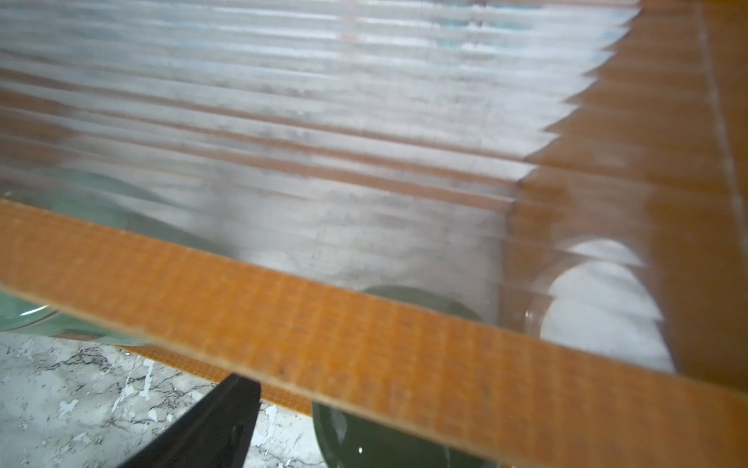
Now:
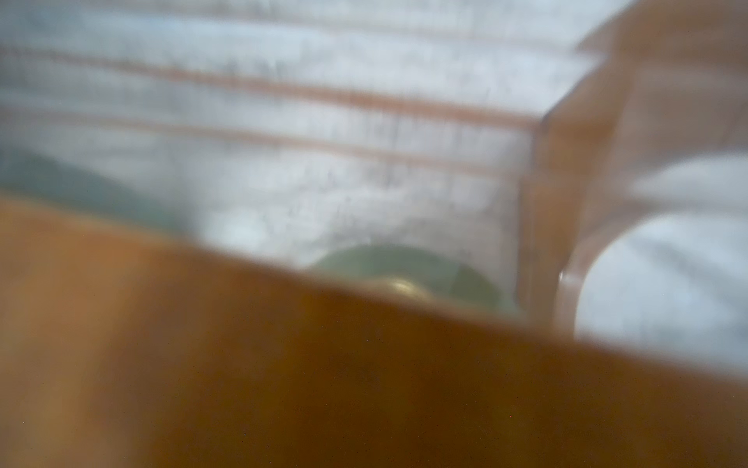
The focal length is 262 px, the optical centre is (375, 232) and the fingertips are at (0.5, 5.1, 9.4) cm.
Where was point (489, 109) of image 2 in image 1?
[472, 193]
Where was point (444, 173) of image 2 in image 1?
[439, 233]
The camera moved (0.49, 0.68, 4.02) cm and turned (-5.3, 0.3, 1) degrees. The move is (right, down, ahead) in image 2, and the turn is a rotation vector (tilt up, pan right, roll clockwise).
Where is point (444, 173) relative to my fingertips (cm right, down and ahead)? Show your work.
Same point in image 1: (439, 233)
Lens distortion: small, but non-square pixels can throw off triangulation
Depth ≈ 18.3 cm
Right of the camera ≈ 4.8 cm
Down from the camera ≈ -3.8 cm
From the fingertips = (right, down, depth) − fingertips = (4.8, -3.8, 18.3) − (0.5, 5.1, 9.4) = (4.3, -8.9, 8.9) cm
Is that point where the fingertips would close? no
